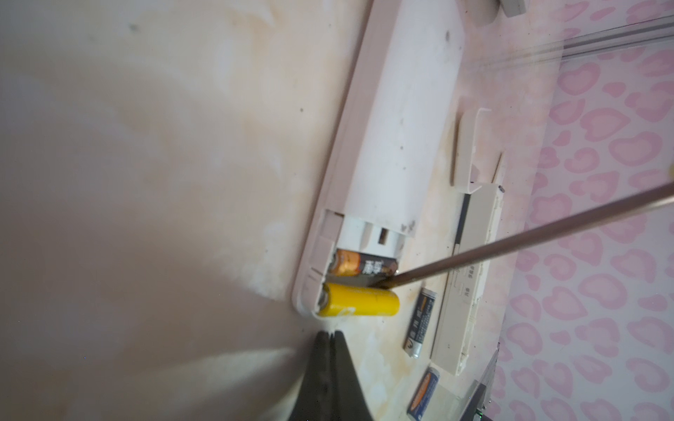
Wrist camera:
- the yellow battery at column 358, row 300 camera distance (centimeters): 8.9
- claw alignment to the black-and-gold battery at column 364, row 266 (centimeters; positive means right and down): +1.4, -3.2
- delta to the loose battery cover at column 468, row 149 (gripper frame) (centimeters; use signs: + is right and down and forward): +9.7, -5.1, +9.7
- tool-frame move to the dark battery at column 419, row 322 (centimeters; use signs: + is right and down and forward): +6.3, +4.8, +4.9
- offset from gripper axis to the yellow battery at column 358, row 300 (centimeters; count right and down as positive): +1.2, -1.9
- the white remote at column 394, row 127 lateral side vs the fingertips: right
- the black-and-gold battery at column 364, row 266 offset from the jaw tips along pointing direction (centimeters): 0.7
